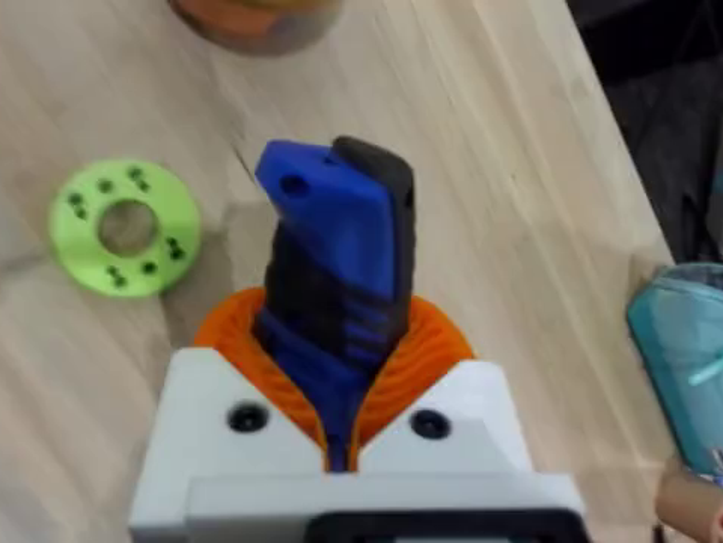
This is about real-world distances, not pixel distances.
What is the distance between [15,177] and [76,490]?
0.204m

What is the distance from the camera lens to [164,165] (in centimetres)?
35.5

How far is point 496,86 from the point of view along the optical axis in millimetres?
455

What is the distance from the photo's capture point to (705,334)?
481 mm

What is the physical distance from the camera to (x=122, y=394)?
0.355 m

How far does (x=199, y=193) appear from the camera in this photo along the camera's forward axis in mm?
365

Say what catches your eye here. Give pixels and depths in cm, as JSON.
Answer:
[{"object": "screwdriver", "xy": [333, 272], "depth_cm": 15.5}]

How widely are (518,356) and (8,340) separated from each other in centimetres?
38.8

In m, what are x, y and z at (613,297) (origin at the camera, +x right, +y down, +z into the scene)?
(0.229, 0.024, 0.523)

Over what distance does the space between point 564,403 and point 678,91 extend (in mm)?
1458

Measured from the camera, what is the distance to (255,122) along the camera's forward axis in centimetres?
37.7

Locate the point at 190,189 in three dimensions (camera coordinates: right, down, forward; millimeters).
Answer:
(-115, -55, 363)

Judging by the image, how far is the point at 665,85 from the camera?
159.1 cm

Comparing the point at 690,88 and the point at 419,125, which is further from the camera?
the point at 690,88

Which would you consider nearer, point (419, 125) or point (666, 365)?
point (419, 125)

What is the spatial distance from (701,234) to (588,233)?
1385 mm

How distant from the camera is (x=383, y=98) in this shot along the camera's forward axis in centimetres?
41.5

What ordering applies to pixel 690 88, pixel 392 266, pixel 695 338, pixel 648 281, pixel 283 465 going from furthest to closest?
pixel 690 88
pixel 648 281
pixel 695 338
pixel 392 266
pixel 283 465
